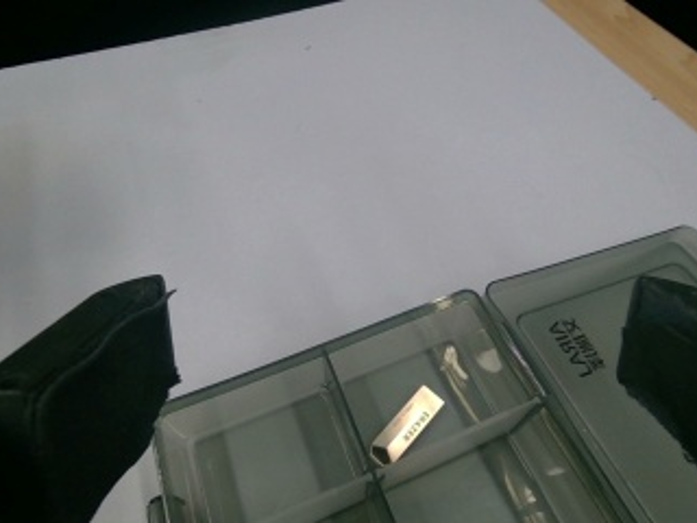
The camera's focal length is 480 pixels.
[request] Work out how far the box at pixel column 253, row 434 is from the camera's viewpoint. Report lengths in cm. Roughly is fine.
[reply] about 20 centimeters
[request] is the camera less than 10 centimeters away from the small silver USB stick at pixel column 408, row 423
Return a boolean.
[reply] false
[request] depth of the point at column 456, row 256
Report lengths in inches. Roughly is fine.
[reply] about 10 inches
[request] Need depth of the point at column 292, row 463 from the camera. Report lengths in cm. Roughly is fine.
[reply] about 19 centimeters
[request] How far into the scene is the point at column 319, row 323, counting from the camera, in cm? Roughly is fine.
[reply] about 23 centimeters
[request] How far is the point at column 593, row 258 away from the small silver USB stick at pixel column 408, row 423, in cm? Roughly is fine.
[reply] about 12 centimeters
